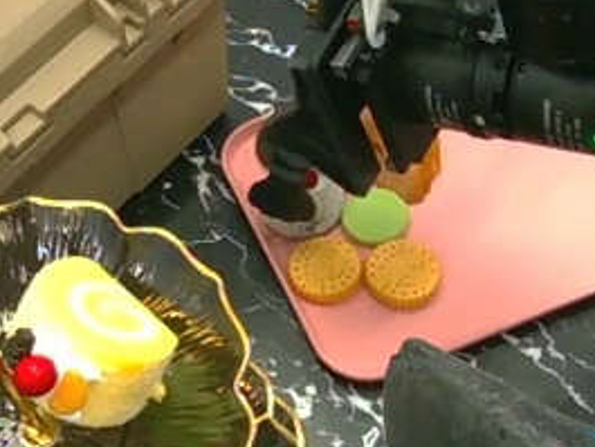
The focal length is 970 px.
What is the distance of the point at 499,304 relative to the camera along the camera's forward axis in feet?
2.12

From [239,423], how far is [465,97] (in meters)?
0.20

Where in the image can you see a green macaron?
(376, 216)

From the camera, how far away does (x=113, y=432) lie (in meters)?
0.35

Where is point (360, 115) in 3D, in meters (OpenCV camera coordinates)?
(0.028, -0.052, 0.486)

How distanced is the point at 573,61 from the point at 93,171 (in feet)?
1.06

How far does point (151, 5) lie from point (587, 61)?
246 mm

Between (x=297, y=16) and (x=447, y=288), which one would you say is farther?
(x=297, y=16)

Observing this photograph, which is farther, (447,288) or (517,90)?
(447,288)

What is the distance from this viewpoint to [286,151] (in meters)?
0.55

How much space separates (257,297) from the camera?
657mm

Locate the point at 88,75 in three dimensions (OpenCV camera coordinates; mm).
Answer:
(-116, -82, 530)

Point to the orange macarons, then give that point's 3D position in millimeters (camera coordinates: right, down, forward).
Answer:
(405, 275), at (66, 33, 650)

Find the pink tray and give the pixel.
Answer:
[569, 236]

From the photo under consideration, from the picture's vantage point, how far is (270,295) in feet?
2.16

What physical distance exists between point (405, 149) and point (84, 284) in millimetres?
206

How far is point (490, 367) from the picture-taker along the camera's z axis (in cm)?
62.7

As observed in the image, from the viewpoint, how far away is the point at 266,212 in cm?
64.1

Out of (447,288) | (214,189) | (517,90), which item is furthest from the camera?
(214,189)

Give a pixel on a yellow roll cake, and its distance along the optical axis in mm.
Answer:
[99,333], 332 mm

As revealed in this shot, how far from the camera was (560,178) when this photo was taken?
0.70 meters
